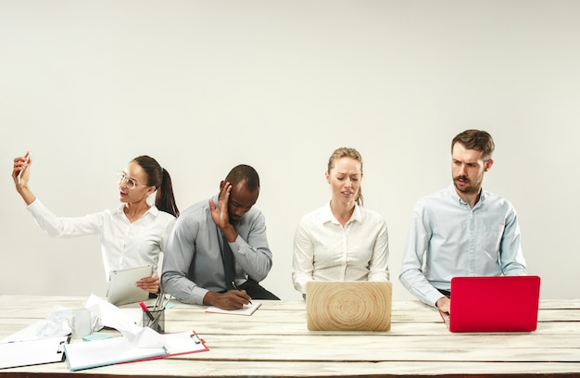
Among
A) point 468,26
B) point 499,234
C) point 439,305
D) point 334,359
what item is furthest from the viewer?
point 468,26

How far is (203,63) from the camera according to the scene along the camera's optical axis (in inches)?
148

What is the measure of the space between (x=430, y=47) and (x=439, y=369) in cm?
285

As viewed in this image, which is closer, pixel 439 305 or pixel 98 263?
pixel 439 305

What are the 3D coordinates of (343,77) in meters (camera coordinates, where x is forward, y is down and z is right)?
(3.76, -0.88, 0.42)

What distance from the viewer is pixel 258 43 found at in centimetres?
374

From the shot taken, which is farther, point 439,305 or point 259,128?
point 259,128

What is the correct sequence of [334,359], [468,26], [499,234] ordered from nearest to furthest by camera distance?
[334,359] → [499,234] → [468,26]

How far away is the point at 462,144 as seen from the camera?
8.08 feet

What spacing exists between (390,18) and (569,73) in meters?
1.49

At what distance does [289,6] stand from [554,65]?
2150 mm

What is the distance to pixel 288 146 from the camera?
3805 millimetres

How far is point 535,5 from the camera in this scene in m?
3.72

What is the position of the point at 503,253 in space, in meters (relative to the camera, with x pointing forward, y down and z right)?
(2.54, 0.35, 1.15)

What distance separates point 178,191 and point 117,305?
175cm

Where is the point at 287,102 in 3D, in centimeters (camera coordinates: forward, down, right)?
(378, -69, -2)

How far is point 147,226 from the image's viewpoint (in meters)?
2.89

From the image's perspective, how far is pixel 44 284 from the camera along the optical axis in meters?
3.93

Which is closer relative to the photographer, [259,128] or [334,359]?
[334,359]

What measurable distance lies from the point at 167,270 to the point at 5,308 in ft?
2.41

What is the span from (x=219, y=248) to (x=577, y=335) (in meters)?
1.71

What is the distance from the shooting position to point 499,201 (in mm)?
2555

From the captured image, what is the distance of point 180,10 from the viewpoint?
147 inches
